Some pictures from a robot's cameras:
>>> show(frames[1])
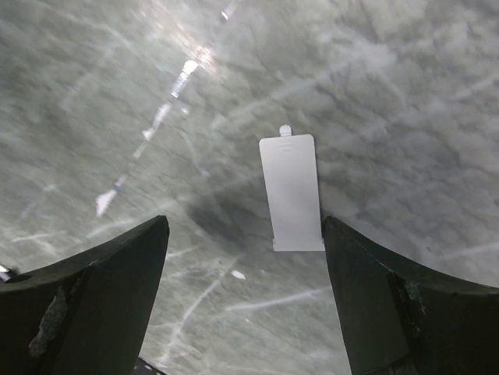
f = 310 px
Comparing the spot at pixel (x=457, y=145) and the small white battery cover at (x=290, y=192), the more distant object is the small white battery cover at (x=290, y=192).
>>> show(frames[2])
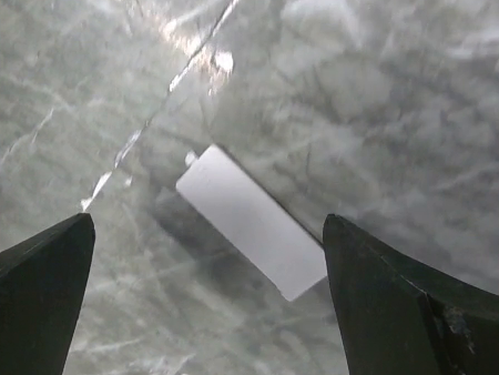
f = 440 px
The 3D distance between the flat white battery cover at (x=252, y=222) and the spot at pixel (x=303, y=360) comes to 0.063 m.
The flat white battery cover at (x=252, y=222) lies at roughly 0.161 m from the camera.
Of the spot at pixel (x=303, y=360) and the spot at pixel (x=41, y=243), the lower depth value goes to the spot at pixel (x=41, y=243).
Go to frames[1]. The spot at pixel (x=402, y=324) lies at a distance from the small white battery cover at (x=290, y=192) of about 0.085 m.
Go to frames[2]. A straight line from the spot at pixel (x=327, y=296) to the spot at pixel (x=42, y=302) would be 0.100 m long.
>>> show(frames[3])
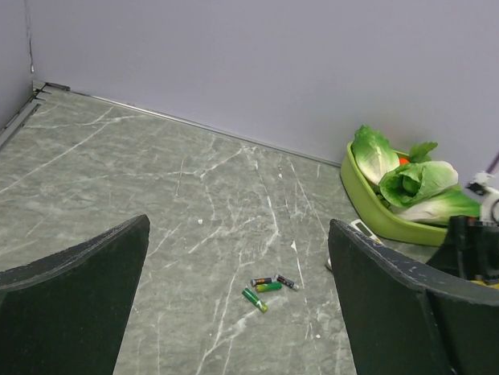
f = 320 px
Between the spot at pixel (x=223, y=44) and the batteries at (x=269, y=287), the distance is 0.474 m.
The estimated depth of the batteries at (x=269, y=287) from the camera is 0.483 m.
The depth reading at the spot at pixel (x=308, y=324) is 0.471 m.
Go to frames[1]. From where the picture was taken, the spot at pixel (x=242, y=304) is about 0.190 m away.
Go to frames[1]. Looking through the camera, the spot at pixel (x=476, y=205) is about 0.132 m away.
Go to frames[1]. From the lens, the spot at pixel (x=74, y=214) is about 0.185 m away.
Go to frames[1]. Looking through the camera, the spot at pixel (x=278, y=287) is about 0.177 m away.
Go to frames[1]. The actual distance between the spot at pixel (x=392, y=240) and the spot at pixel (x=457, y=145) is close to 0.052 m.
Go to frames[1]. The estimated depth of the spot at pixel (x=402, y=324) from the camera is 0.069 m.
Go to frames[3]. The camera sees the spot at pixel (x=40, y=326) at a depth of 0.076 m.
